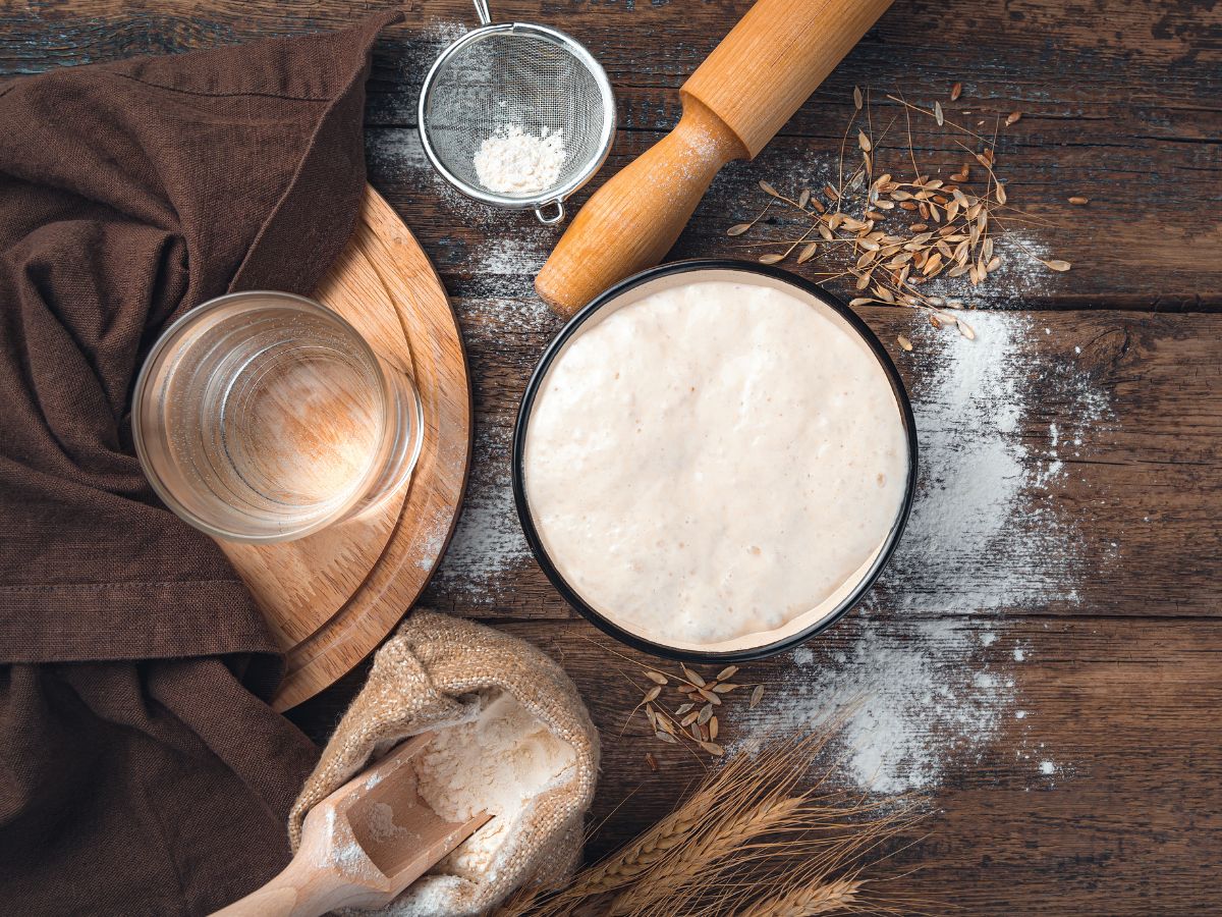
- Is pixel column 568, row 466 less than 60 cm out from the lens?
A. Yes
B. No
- A.
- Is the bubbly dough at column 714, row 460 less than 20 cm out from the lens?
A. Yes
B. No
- B.
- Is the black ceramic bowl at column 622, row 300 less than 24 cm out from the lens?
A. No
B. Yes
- A.
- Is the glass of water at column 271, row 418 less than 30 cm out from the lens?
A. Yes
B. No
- B.
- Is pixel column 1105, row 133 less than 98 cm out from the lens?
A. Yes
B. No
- A.
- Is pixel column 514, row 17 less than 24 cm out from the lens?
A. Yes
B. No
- B.
